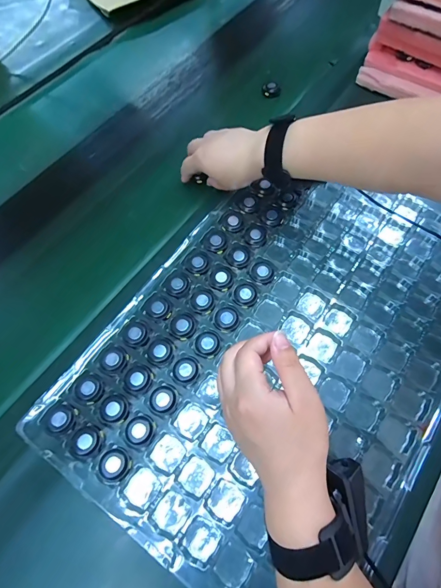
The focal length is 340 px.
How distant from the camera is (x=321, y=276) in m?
0.416

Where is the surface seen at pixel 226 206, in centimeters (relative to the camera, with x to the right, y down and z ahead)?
(1.1, -11.8, 45.9)

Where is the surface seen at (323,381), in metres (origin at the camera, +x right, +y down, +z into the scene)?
(0.117, 0.099, 0.366)

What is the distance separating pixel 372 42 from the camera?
1.720ft

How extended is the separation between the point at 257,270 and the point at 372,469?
0.818ft

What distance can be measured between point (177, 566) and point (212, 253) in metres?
0.323

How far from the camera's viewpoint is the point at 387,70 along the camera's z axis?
20.77 inches

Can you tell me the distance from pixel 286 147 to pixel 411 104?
12.2cm

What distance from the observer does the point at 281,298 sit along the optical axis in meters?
0.403

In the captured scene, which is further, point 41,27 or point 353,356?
point 41,27

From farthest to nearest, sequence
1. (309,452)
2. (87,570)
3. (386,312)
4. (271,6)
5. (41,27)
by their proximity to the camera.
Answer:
(271,6), (41,27), (386,312), (87,570), (309,452)

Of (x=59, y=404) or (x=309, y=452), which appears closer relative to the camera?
(x=309, y=452)

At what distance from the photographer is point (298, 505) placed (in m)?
0.235

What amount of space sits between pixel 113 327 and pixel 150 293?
5.7 cm

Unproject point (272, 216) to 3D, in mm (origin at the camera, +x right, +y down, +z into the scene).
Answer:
(72, -102, 446)

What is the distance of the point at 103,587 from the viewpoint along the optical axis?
0.320 m

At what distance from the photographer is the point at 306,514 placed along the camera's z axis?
0.234 m

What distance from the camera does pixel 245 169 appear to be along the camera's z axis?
40.1 cm

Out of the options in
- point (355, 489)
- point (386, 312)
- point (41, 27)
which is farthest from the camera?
point (41, 27)

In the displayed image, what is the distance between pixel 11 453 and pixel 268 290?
0.321m

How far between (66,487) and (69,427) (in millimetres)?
56

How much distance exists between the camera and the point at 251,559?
304 millimetres
